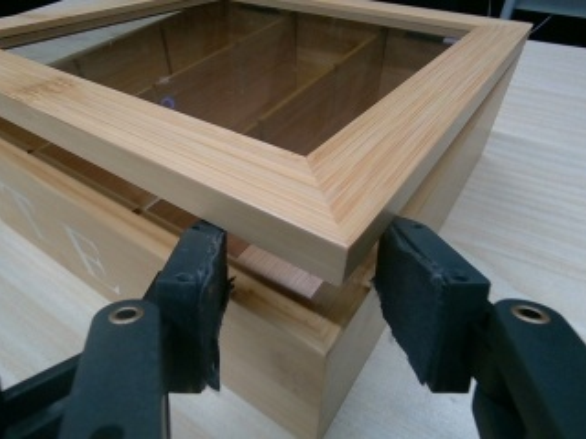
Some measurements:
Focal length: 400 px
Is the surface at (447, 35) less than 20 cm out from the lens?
nope
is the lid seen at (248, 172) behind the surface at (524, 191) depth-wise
nope
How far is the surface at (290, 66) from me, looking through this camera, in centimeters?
30.8 cm
